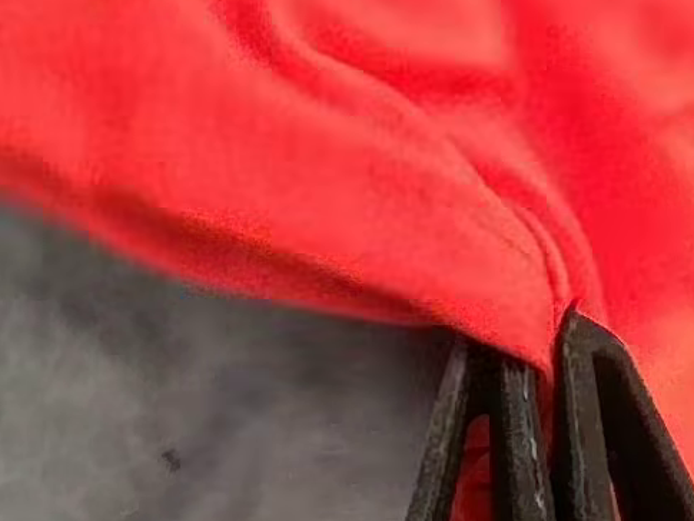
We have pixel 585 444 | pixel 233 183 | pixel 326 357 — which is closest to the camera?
pixel 585 444

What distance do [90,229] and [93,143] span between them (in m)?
0.013

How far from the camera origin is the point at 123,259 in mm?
141

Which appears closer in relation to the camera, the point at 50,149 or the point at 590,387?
the point at 590,387

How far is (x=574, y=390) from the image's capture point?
104 mm

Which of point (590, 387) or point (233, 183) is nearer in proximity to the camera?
point (590, 387)

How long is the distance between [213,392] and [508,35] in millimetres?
72

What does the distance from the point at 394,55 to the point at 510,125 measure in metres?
0.022

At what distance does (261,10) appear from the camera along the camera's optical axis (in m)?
0.134

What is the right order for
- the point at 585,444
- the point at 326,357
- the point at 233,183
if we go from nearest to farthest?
1. the point at 585,444
2. the point at 233,183
3. the point at 326,357

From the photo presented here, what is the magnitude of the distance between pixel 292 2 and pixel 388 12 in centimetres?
1.4

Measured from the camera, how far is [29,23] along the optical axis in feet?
0.426

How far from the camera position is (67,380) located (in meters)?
0.136

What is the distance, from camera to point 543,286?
121 mm

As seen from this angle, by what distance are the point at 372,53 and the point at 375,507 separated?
70mm

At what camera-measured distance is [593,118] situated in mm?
149

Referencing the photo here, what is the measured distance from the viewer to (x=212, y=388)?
14.2 cm

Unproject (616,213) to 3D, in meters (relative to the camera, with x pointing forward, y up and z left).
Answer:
(0.149, 0.008, -0.043)

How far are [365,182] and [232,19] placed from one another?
30 millimetres

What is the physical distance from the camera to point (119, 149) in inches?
5.00

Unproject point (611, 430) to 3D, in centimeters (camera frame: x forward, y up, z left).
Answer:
(10.5, -2.0, -3.1)

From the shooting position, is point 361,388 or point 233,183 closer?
point 233,183

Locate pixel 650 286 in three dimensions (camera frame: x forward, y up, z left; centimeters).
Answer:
(14.8, -0.4, -4.9)
